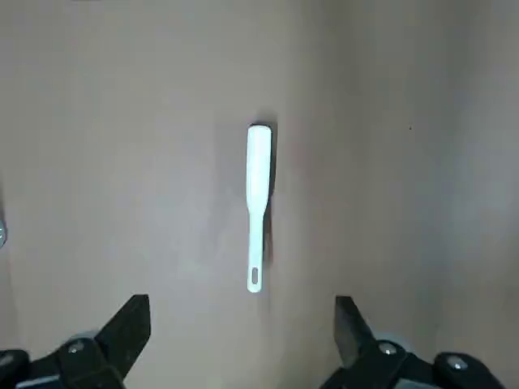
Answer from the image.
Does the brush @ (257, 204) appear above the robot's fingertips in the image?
yes

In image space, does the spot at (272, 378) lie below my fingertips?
yes

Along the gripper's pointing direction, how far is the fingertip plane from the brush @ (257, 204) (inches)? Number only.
15.1

